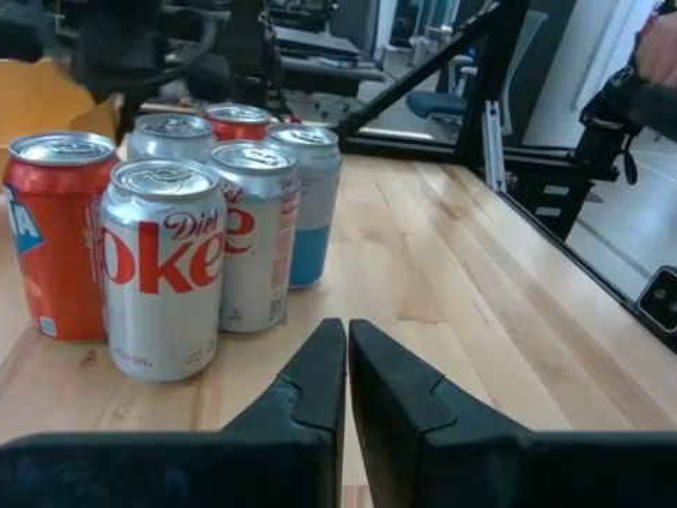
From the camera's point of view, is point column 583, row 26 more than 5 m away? No
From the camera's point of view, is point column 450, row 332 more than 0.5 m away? No
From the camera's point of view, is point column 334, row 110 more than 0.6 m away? Yes
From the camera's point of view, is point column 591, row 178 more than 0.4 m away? Yes
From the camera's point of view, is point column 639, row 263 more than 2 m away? Yes
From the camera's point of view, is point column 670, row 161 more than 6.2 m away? No
